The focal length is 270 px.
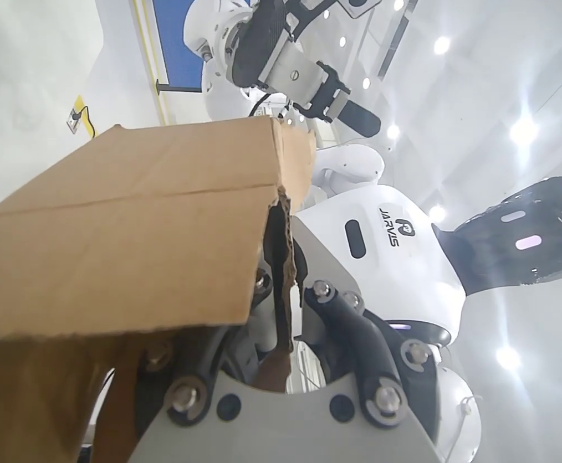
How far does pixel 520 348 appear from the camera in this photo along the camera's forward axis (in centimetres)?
296.6

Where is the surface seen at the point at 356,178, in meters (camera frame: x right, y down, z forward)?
(0.162, -0.113, 0.560)

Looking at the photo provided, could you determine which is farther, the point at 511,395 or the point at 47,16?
the point at 511,395

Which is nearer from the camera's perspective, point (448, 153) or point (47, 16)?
point (47, 16)

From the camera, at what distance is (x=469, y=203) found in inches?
153.64

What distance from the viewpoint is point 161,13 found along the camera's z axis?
2.442 meters

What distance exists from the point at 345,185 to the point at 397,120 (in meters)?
5.117

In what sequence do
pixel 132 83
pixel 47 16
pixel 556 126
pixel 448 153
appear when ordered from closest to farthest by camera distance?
pixel 47 16
pixel 132 83
pixel 556 126
pixel 448 153

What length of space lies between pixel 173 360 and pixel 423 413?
0.062 meters

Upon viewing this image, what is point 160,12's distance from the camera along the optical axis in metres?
2.442

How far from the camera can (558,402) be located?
256.6 centimetres

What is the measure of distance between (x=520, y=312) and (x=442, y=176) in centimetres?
225.3

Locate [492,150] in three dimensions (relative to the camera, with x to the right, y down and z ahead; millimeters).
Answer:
(2967, -1135, 3483)

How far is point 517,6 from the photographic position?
281.9 cm

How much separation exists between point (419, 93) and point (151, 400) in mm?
5467

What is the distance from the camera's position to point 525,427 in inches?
114.18

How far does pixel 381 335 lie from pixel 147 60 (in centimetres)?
356.6

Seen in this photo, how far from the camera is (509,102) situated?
3179mm

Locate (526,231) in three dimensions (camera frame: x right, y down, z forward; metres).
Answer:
(0.413, 0.000, 0.417)

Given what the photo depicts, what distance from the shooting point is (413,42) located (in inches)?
166.82

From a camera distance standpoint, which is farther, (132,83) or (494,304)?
(494,304)

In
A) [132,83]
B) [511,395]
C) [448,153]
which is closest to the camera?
[132,83]

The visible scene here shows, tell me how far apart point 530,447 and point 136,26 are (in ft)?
20.680
